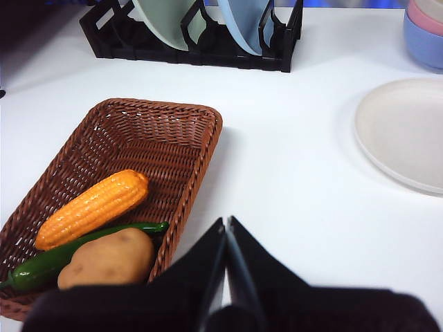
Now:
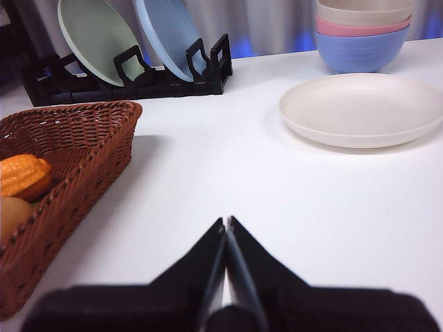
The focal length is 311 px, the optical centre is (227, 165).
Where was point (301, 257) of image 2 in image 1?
hidden
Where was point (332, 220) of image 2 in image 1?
[392, 271]
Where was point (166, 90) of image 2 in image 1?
[231, 60]
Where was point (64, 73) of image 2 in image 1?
[123, 19]
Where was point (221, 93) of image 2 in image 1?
[289, 69]
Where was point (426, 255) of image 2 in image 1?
out of view
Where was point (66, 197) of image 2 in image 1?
[177, 238]
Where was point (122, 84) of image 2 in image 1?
[187, 49]
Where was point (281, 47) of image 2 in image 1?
out of view
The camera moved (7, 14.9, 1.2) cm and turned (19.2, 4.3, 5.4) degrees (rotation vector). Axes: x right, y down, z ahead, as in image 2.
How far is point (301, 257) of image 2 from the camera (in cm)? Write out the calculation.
In image 1: hidden, so can't triangulate
Depth by eye ≈ 24.3 cm
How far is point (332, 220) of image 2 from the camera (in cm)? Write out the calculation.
In image 1: (392, 271)
Lens distortion: small
Without the rotation = (392, 271) rotated by (-19.2, -4.3, -5.4) degrees = (406, 381)
Disparity in y = 381 - 220 = 161 px
Pixels from centre = 381 - 165 = 216 px
Depth = (focal length · move down - pixels from centre · move ahead) / disparity = (311 · 14.9 - 216 · 1.2) / 161 = (4633.9 - 259.2) / 161 = 4374.7 / 161 = 27.2 cm
